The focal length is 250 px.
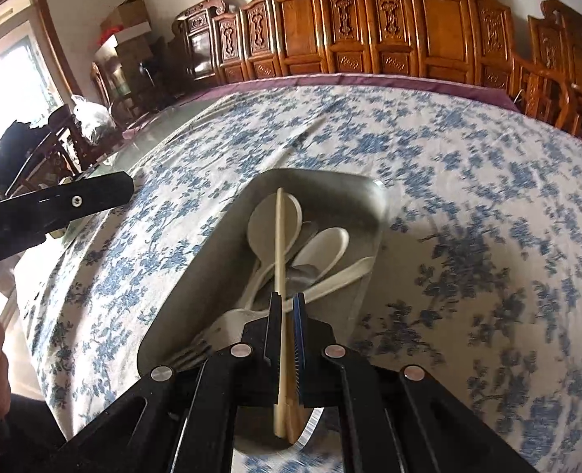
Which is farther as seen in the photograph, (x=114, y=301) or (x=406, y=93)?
(x=406, y=93)

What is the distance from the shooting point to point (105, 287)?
0.257 meters

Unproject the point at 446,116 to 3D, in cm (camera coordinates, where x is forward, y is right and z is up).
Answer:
(35.9, 28.2, 21.6)

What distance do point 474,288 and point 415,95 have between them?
459 mm

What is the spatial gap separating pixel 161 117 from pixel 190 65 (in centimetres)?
104.1

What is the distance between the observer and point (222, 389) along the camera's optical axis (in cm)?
6.1

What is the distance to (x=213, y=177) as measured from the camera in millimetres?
356

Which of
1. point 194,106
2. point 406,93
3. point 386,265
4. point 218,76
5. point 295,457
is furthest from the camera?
point 218,76

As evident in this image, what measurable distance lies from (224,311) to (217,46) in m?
1.660

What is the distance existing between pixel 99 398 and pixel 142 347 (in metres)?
0.125

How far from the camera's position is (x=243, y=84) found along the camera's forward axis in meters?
1.223

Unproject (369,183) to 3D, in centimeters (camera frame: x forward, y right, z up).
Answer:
(19.7, 6.4, 4.3)

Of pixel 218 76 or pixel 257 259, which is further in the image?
pixel 218 76

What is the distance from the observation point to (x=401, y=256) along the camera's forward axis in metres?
0.206

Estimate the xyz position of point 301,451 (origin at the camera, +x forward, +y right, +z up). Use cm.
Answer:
(12.1, 0.8, -14.0)

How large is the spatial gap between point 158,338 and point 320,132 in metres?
0.361

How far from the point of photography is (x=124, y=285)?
0.827 feet

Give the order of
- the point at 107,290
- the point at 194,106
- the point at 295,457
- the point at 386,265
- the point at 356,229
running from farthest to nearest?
the point at 194,106 → the point at 107,290 → the point at 356,229 → the point at 386,265 → the point at 295,457

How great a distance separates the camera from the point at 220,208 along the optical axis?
0.300m

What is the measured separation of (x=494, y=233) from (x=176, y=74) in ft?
6.622

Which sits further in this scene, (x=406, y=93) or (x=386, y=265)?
(x=406, y=93)

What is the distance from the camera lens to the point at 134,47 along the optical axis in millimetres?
1178

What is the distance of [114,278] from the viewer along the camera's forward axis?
26.4cm
